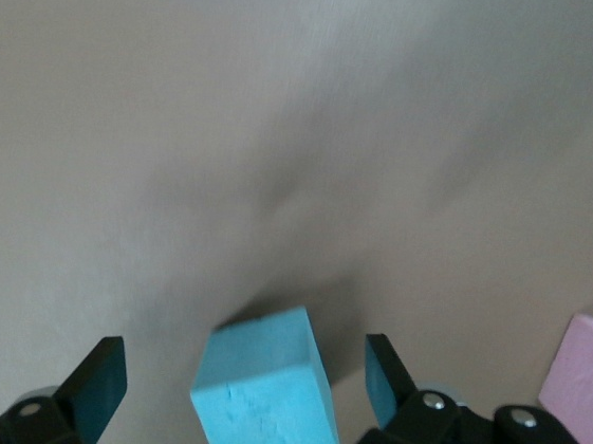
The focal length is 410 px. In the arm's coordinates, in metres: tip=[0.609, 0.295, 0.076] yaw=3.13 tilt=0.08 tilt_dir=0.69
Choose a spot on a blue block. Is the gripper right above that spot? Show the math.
Blue block: pixel (260, 390)
Spot straight below the gripper: (262, 270)
Offset right in the image ~ 0.003 m
Offset up in the image ~ -0.037 m
Image right, in the arm's axes = (cos(yaw), sin(yaw)) = (cos(3.13), sin(3.13)) = (-1.000, 0.012)
Image up, in the arm's axes = (-sin(yaw), cos(yaw)) = (-0.012, -1.000)
Move = offset right * image right + offset up * image up = 0.003 * (-1.000, 0.012) + (-0.037) * (-0.012, -1.000) = (-0.003, 0.037) m
New position = tip + move = (0.609, 0.295) + (-0.003, 0.037) = (0.606, 0.332) m
Length of the move = sqrt((-0.003)**2 + 0.037**2) = 0.037 m
Lined up (within 0.02 m)? 0.037 >= 0.02, so no
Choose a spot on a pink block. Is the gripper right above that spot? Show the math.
Pink block: pixel (574, 393)
Spot straight below the gripper: (262, 270)
Offset right in the image ~ 0.179 m
Offset up in the image ~ -0.068 m
Image right, in the arm's axes = (cos(yaw), sin(yaw)) = (cos(3.13), sin(3.13)) = (-1.000, 0.012)
Image up, in the arm's axes = (-sin(yaw), cos(yaw)) = (-0.012, -1.000)
Move = offset right * image right + offset up * image up = 0.179 * (-1.000, 0.012) + (-0.068) * (-0.012, -1.000) = (-0.178, 0.070) m
New position = tip + move = (0.609, 0.295) + (-0.178, 0.070) = (0.431, 0.365) m
Length of the move = sqrt((-0.178)**2 + 0.070**2) = 0.191 m
Lined up (within 0.02 m)? 0.191 >= 0.02, so no
